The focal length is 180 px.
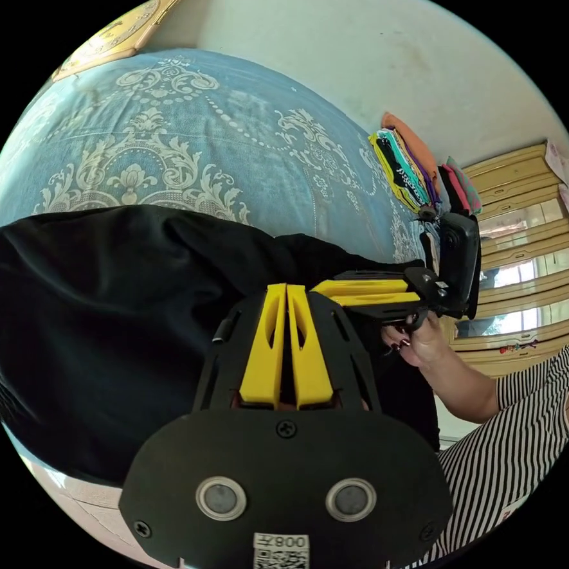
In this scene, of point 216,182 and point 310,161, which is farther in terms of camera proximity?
point 310,161

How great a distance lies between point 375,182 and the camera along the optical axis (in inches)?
26.91

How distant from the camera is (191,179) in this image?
24.8 cm

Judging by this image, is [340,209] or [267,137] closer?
[267,137]

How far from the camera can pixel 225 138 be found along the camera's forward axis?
29.6cm

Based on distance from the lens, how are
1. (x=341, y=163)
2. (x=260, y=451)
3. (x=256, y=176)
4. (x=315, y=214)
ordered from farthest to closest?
(x=341, y=163) > (x=315, y=214) > (x=256, y=176) > (x=260, y=451)

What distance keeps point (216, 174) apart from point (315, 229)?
227 mm

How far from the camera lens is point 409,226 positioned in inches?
33.32

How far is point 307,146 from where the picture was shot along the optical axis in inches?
17.49

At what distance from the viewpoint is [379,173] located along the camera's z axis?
768 mm

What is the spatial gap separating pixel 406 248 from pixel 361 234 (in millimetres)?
425

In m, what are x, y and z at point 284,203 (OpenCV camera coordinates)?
(-0.001, -0.165, 0.348)

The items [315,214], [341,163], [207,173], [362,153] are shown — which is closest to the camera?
[207,173]

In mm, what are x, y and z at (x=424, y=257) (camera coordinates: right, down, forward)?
(752, -153, 794)

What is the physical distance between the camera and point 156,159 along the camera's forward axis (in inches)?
8.41

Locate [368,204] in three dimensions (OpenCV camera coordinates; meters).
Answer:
(0.296, -0.287, 0.571)

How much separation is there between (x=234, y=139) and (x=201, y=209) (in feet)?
0.67

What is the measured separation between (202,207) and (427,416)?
30.84 inches

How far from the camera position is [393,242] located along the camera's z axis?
638mm

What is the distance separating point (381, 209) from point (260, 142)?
54.2cm

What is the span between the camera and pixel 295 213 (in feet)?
1.18

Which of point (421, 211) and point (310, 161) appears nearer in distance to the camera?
point (310, 161)

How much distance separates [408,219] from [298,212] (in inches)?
35.20
